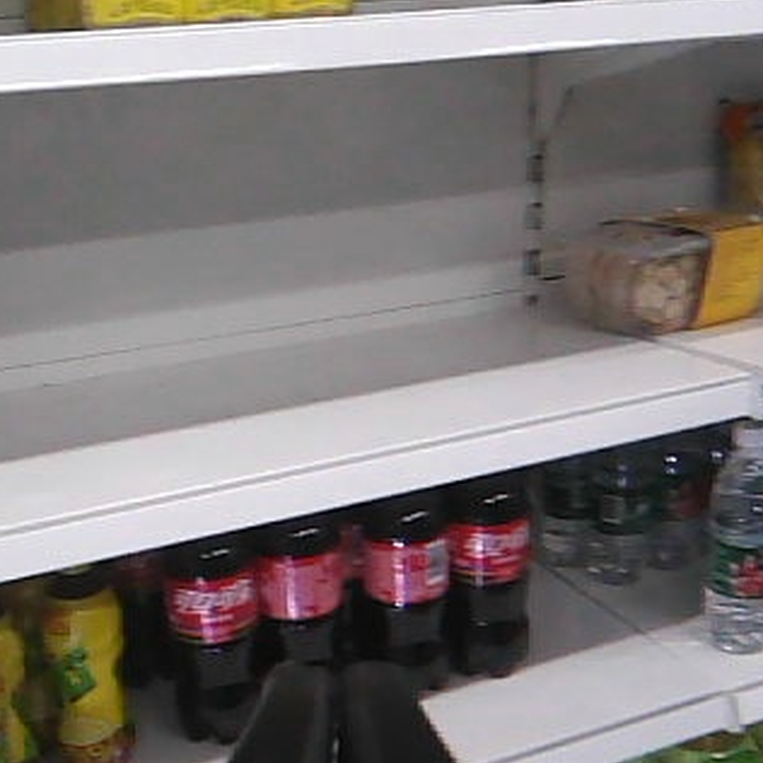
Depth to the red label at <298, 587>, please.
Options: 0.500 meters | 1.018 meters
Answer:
1.018 meters
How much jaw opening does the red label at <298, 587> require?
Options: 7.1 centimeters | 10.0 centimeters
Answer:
7.1 centimeters
